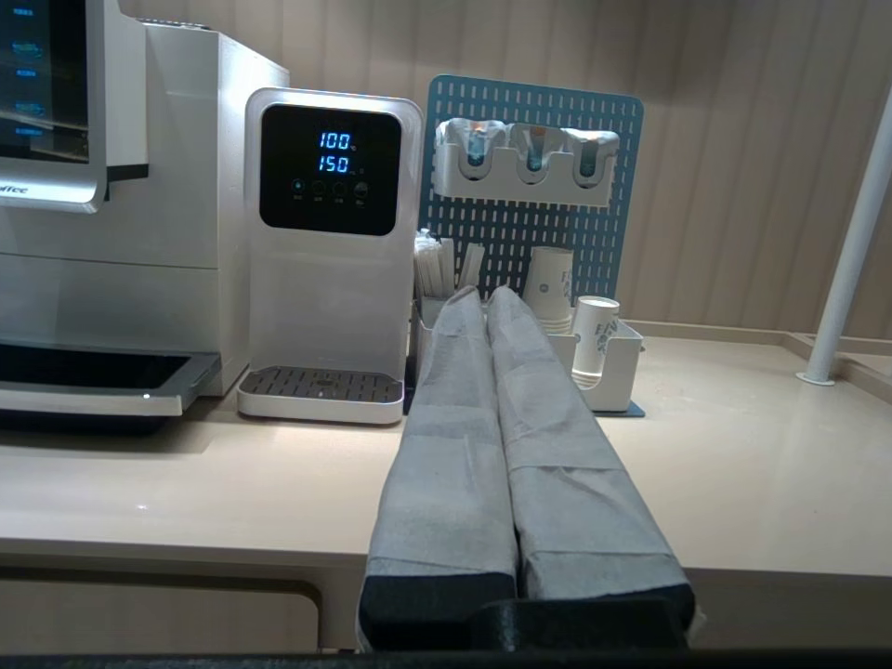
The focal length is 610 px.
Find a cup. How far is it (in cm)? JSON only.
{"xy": [595, 321], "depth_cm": 75.4}
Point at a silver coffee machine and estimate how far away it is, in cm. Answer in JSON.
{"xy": [74, 103], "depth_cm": 51.2}
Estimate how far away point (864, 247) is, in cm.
92.7
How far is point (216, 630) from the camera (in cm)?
48.4
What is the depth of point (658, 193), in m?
1.099
